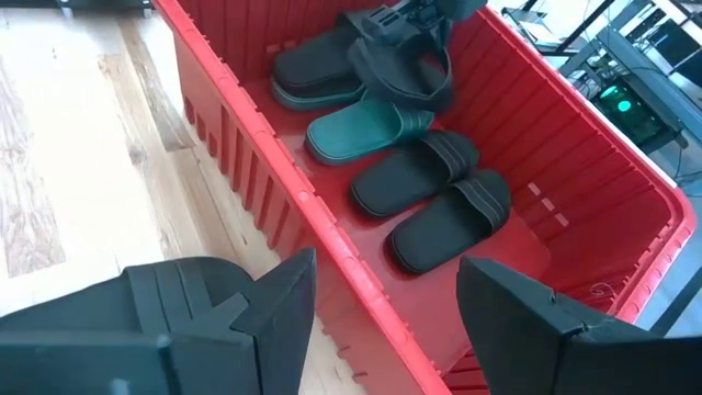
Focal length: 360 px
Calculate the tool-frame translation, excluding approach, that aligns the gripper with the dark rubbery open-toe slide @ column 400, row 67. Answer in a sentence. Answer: Move the gripper 0.053 m to the right and 0.055 m up.
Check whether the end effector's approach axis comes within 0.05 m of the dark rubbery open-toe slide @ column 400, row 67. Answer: No
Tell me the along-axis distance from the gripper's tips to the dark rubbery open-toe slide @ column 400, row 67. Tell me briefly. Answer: 0.402 m from the fingertips.
